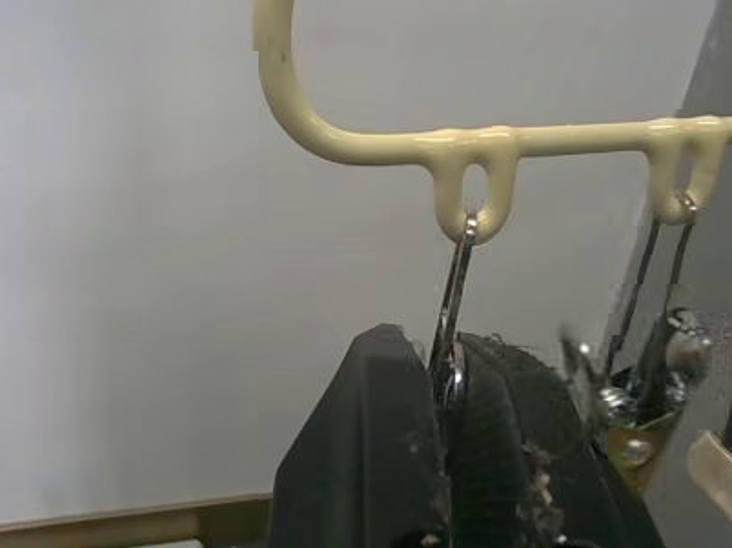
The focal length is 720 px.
Compute the depth of the surface at (97,510) in camera coordinates. Report lengths in mm.
Answer: Roughly 852 millimeters
i need the depth for the surface at (589,456)
Report lengths in mm.
Answer: Roughly 70 millimeters
Tell me the distance from the viewpoint to the surface at (405,410). Report lengths in mm.
Answer: Roughly 74 millimeters
How far from the camera would you say the surface at (99,111) is (mm)?
Answer: Roughly 614 millimeters
Which is the more faraway one, the surface at (97,164) or the surface at (539,530)?
Answer: The surface at (97,164)
The surface at (450,188) is how far from the camera (mm)?
Answer: Roughly 91 millimeters
